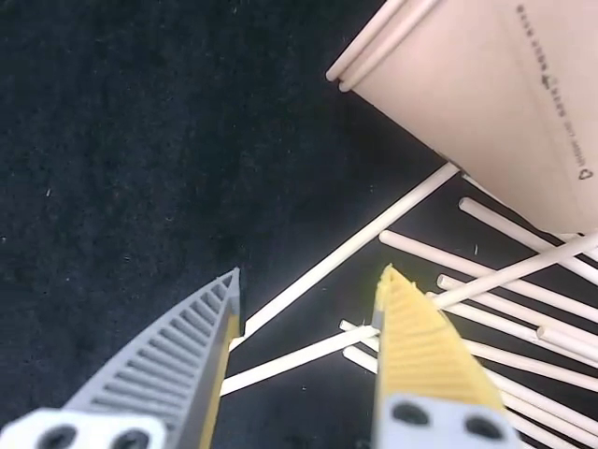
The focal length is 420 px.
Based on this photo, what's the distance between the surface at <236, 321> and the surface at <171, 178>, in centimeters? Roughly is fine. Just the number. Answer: 8
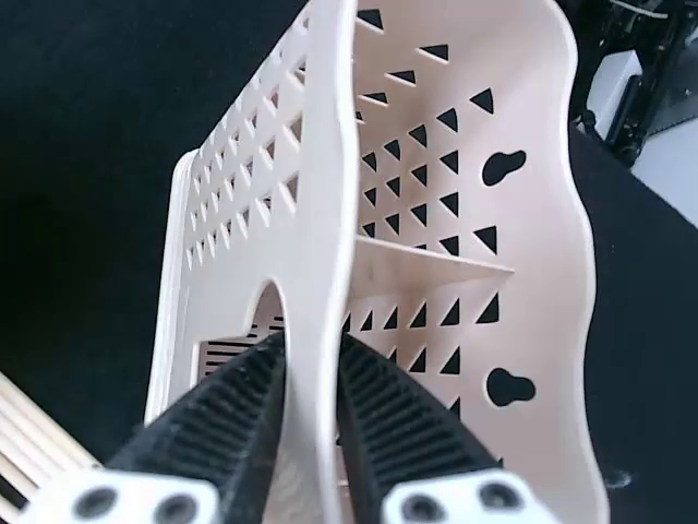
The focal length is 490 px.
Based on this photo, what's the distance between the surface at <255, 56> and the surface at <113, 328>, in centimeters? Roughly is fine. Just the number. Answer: 16
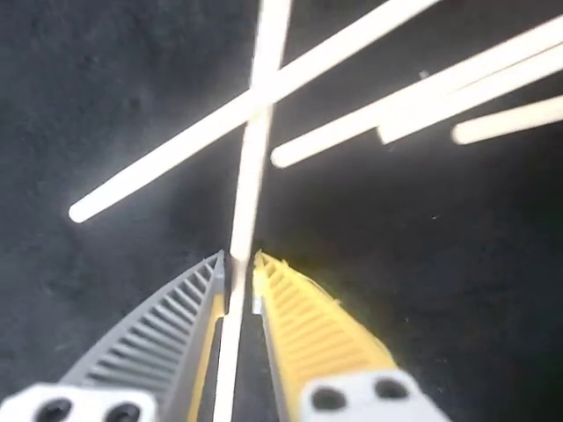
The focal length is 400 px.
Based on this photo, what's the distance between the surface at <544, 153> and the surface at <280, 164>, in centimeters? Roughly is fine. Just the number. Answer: 7
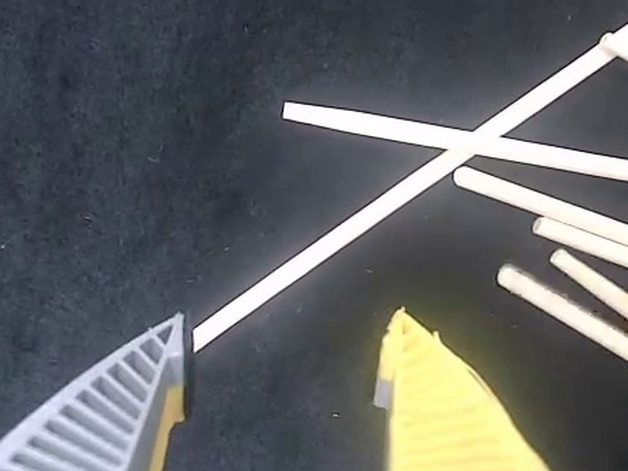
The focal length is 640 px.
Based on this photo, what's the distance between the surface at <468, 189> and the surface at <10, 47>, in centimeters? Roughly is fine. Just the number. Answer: 14
